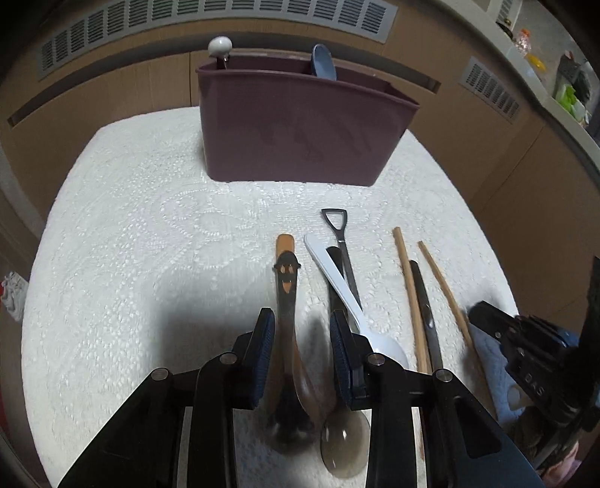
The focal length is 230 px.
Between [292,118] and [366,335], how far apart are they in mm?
164

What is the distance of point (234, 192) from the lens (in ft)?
0.633

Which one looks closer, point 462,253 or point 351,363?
point 351,363

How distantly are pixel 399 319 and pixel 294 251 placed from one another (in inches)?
3.80

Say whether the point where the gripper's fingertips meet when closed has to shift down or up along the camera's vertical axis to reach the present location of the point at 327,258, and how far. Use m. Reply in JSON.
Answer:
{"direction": "up", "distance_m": 0.031}

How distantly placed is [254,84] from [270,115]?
29 millimetres

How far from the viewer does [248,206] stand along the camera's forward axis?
0.188m

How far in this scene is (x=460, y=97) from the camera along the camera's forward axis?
0.317 metres

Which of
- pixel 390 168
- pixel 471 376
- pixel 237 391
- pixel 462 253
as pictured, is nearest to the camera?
pixel 237 391

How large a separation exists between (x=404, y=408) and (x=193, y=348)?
120mm

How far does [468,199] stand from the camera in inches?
25.92

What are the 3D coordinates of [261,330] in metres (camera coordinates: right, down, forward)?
(-0.016, 0.033, 0.093)

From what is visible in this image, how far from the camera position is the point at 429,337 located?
0.496 ft

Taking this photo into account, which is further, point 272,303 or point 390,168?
point 390,168

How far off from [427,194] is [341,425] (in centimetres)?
26.9

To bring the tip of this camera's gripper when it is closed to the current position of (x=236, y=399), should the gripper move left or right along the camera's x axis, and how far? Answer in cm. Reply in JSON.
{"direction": "left", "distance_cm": 2.0}

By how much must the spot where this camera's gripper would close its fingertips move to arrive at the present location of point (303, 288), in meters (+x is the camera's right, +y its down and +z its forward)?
(0.002, -0.011, 0.029)

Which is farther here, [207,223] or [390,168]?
[390,168]

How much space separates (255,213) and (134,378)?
0.511 feet

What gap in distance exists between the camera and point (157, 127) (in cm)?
23.3

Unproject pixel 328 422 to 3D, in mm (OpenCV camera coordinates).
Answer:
(17, 100, 110)

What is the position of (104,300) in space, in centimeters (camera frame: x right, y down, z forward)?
(-14.3, 3.4, 12.0)

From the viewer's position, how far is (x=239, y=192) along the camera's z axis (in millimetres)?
193

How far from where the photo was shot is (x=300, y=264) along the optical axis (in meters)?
0.164

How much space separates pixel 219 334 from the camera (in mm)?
131

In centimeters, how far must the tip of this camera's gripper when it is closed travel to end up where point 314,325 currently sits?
2.2

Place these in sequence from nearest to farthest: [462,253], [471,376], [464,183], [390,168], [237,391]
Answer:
[237,391]
[471,376]
[462,253]
[390,168]
[464,183]
